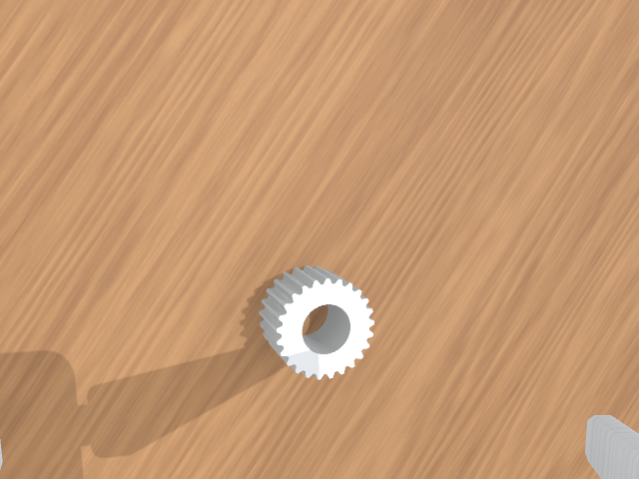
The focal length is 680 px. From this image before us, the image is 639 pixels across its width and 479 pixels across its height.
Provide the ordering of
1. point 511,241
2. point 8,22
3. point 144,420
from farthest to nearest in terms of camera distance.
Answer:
point 511,241 > point 144,420 > point 8,22

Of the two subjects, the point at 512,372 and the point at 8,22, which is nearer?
the point at 8,22

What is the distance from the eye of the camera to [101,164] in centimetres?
16.6

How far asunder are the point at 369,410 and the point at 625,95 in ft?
0.417

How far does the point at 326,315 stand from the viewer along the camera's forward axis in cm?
19.4

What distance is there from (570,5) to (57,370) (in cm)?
17.8

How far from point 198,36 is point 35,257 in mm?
68

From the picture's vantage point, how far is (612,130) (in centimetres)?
21.7

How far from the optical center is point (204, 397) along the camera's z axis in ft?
0.607

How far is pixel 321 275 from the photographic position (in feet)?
0.578

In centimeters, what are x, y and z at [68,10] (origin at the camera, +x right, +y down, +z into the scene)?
(-5.9, -5.4, 15.8)

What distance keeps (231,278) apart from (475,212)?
0.251 feet

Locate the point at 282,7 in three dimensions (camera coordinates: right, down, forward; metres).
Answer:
(-0.010, -0.060, 0.175)

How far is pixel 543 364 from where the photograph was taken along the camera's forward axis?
22.3 cm

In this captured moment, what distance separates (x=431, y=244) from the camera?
201mm

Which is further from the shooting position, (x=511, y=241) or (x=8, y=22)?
(x=511, y=241)

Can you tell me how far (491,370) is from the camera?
0.216m

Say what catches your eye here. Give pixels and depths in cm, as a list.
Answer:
- gear [332, 334]: 18.6 cm
